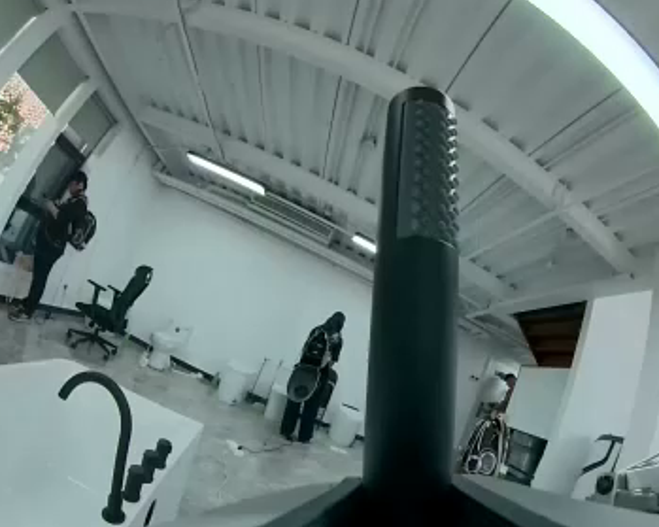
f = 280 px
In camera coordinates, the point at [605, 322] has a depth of 188.9 centimeters.
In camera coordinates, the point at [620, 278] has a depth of 167.7 centimeters.
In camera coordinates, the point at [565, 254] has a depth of 219.2 centimeters.
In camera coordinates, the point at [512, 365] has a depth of 448.3 centimeters.
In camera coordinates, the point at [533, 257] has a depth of 253.7 centimeters.
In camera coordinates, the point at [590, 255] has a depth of 198.5 centimeters.
